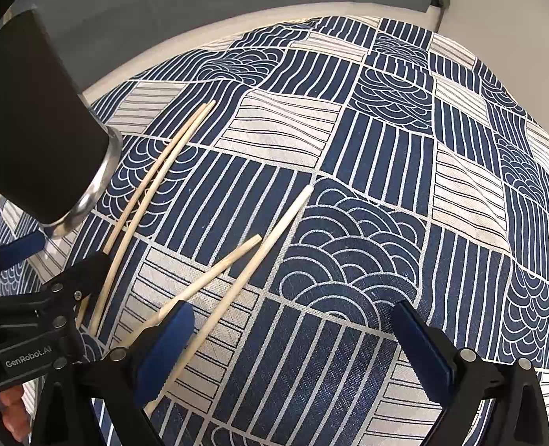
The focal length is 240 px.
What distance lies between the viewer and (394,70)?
0.190 meters

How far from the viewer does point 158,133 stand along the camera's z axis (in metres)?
0.170

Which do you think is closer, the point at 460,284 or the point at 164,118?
the point at 460,284

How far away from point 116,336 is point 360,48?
1.123 feet

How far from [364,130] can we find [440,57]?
0.750ft

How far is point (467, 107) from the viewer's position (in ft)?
0.556

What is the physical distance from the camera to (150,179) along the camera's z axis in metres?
0.152

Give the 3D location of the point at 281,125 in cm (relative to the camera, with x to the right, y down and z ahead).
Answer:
(0.4, -6.9, 16.0)

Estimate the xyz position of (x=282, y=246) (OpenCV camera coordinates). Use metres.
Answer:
(0.004, 0.012, 0.124)

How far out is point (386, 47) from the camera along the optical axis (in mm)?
214

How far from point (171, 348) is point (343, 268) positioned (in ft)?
0.292

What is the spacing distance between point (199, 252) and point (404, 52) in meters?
0.316

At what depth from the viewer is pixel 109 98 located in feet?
0.694

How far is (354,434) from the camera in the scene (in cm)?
8.0

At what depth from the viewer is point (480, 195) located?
5.03 inches

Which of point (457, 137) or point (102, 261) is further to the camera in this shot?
point (457, 137)

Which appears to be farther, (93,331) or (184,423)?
(93,331)

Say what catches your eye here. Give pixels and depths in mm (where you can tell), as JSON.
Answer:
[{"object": "blue-and-white patterned tablecloth", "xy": [368, 171], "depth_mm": 140}, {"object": "black holder", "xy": [34, 124]}]
